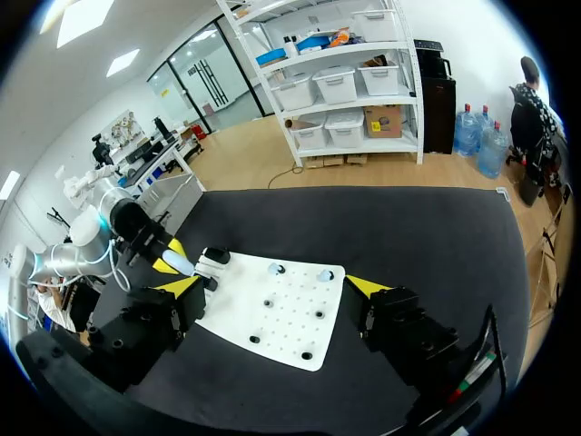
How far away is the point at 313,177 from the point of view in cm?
167.7

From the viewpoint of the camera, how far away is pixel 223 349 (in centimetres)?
24.1

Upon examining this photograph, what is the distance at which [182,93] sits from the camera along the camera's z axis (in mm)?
3424

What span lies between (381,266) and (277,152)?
7.119 feet

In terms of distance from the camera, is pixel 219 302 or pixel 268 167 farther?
pixel 268 167

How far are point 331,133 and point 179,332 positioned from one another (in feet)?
5.220

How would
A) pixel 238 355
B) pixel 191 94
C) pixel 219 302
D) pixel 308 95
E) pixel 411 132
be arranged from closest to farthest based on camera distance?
pixel 238 355, pixel 219 302, pixel 308 95, pixel 411 132, pixel 191 94

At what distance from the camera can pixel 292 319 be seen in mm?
240

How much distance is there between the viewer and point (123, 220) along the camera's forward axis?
0.254 m

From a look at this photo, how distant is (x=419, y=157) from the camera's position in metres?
1.235

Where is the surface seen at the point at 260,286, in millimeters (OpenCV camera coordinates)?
(-31, 122, 296)

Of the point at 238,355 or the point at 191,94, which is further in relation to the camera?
the point at 191,94

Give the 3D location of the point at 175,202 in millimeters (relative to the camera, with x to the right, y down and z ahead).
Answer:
(-300, -28, 500)

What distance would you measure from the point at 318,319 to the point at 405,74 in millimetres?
1889

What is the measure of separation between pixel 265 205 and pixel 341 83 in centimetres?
113.8

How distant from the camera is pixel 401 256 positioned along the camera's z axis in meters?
0.242

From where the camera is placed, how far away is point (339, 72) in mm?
1023

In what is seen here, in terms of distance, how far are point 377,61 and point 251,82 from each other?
8.885 ft

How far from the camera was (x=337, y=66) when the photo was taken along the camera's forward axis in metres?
1.191

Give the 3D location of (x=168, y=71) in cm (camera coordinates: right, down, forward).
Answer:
(-252.0, -320.3, 293.9)

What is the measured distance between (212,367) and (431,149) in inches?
77.74

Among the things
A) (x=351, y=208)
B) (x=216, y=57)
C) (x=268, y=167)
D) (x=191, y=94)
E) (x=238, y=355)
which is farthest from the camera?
(x=191, y=94)

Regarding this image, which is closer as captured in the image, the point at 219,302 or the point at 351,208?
the point at 219,302
